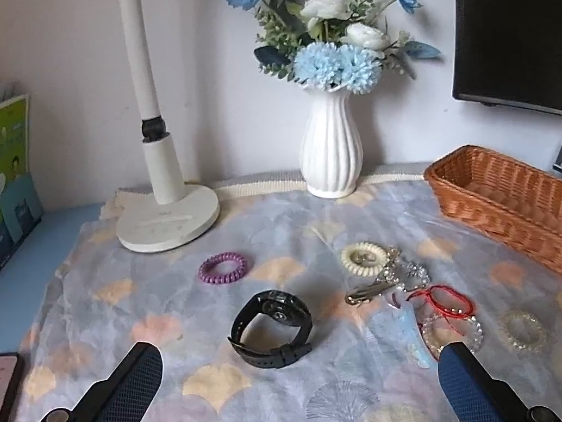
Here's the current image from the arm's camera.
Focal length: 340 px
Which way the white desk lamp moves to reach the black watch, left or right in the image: right.
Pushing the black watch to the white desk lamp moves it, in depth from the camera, farther
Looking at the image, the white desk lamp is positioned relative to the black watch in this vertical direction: up.
